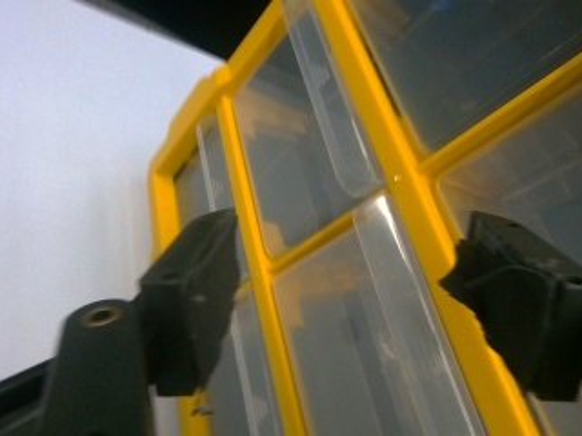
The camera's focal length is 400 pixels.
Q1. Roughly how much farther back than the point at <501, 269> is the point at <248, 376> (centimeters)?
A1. 11.8 centimetres.

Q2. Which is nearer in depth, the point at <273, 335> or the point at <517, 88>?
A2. The point at <517, 88>.

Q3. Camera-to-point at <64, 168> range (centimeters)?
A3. 29.2 centimetres.

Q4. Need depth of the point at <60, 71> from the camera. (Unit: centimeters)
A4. 32.8 centimetres.

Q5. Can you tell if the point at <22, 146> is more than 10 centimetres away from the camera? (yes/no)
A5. Yes.

